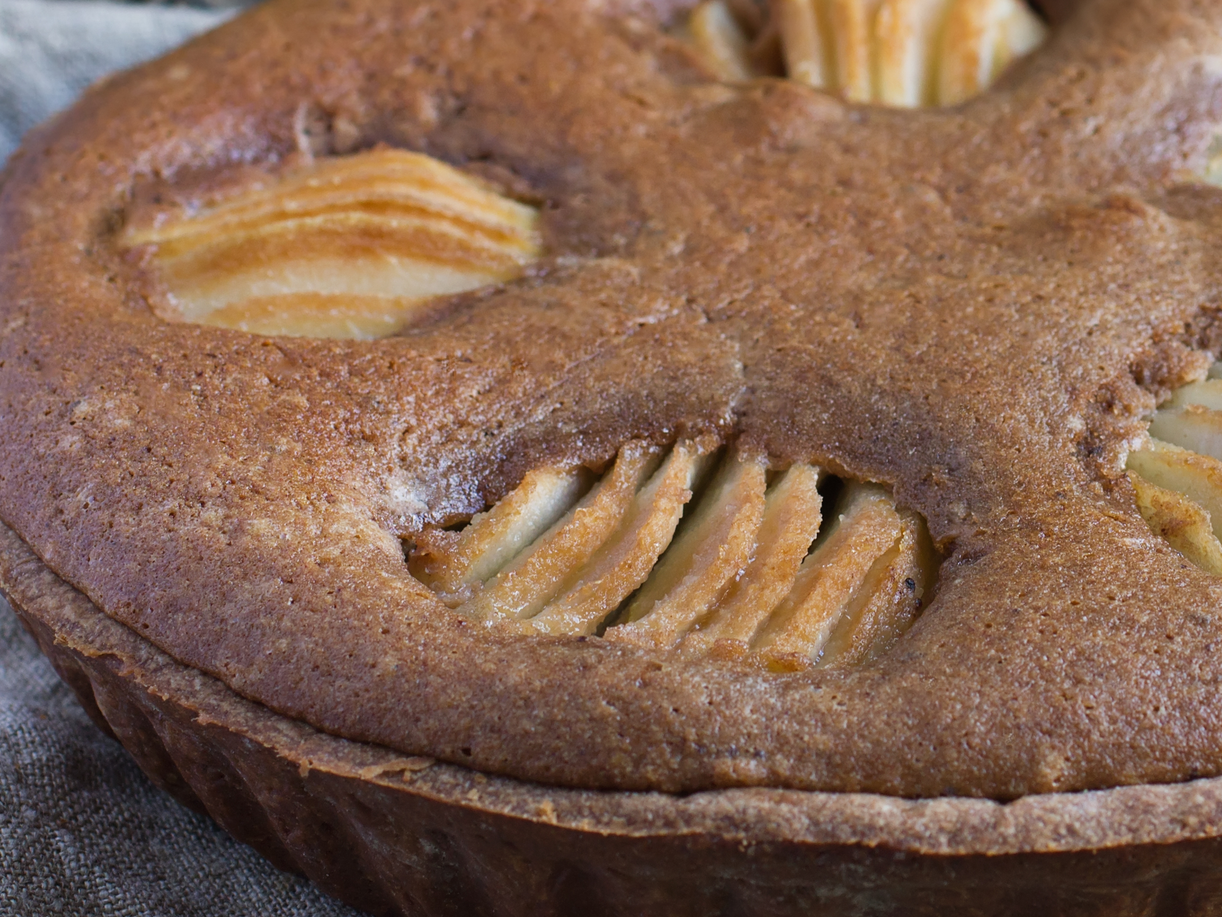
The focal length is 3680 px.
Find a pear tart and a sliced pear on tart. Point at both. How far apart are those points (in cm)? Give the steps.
Pear tart: pixel (926, 439), depth ≈ 48.9 cm
Sliced pear on tart: pixel (692, 559), depth ≈ 48.1 cm
Gap in the image plane ≈ 3.4 cm
Depth gap = 48.9 − 48.1 = 0.8 cm
Straight-line distance = √(gap in the image plane² + depth gap²) = √(3.4² + 0.8²) = 3.5 cm
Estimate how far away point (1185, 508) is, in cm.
48.1
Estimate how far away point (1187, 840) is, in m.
0.443
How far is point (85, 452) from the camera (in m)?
0.485
